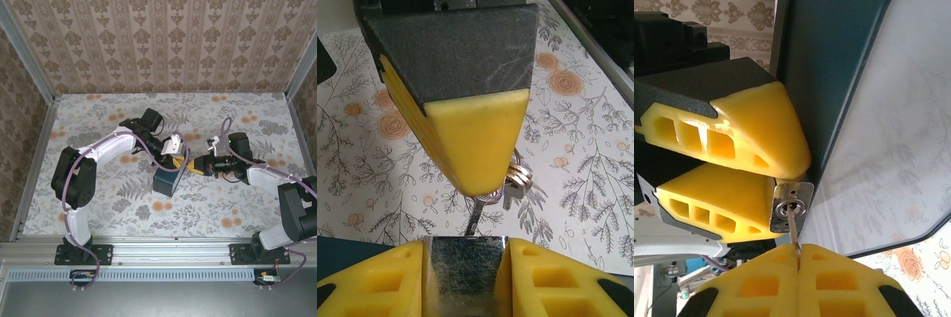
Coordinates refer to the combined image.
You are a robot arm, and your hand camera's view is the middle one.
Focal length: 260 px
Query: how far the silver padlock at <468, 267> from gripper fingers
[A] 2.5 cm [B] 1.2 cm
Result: B
